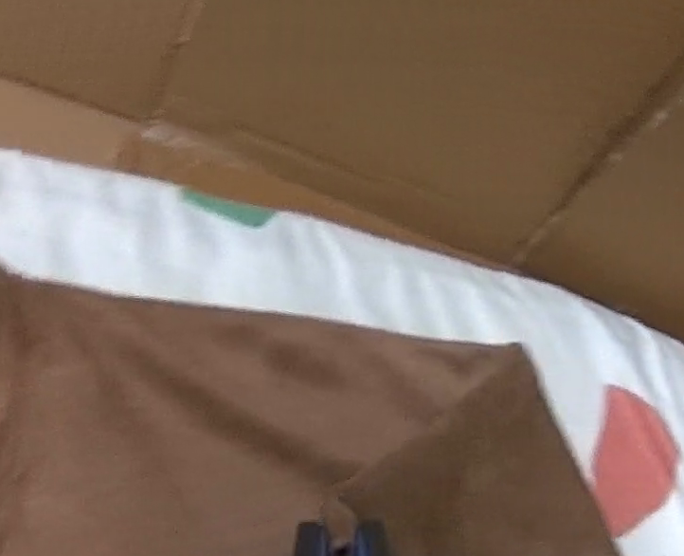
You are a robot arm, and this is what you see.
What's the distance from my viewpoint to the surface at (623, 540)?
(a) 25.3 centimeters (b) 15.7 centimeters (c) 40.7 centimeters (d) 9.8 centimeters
a
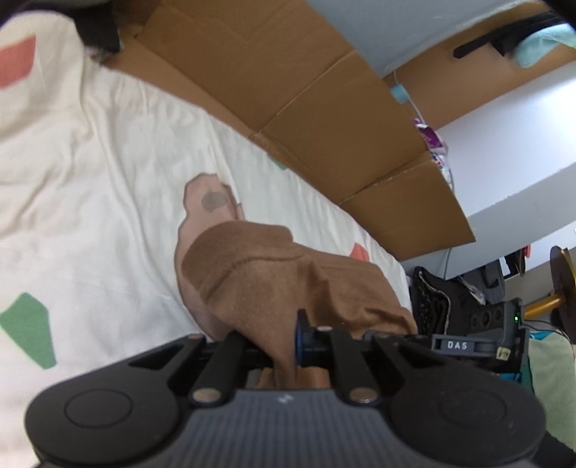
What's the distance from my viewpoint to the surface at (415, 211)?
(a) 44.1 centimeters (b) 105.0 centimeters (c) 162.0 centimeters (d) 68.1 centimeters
a
